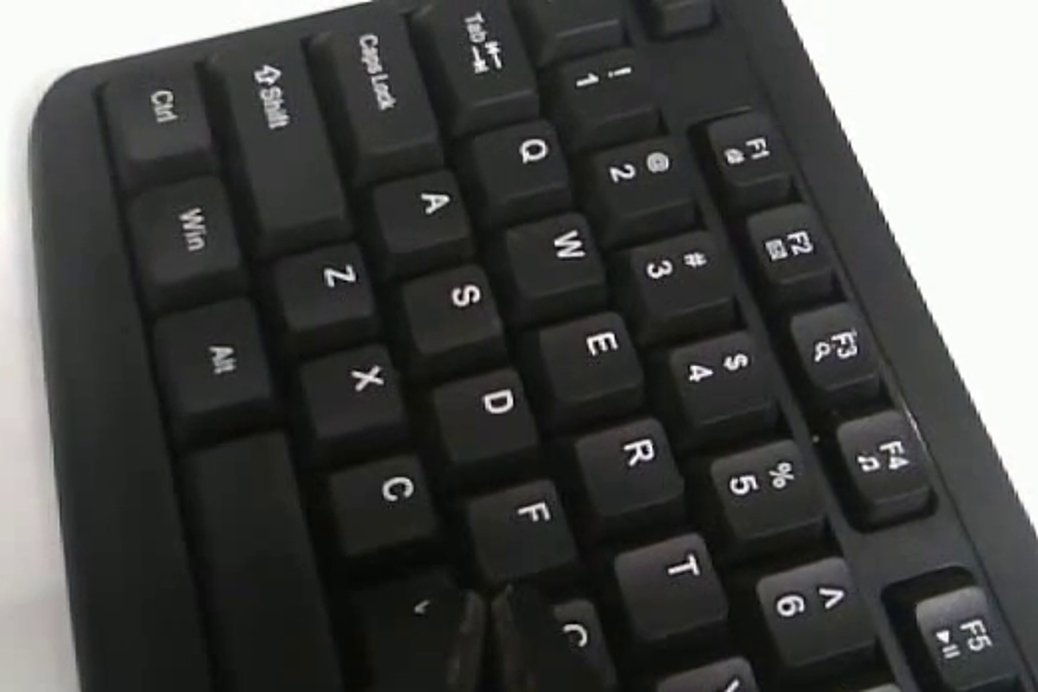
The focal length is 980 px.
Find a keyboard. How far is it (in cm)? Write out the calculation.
Position in the image: (438, 297)
Opposite edges: (58, 477), (1007, 477)
Span in pixels = 1007 − 58 = 949 px
Physical span ≈ 14.8 cm
Depth = focal length × physical span / span in pixels = 980 × 14.8 / 949 = 15.3 cm
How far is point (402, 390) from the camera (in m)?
0.155
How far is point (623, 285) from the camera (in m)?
0.161
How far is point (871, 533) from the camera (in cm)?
15.0
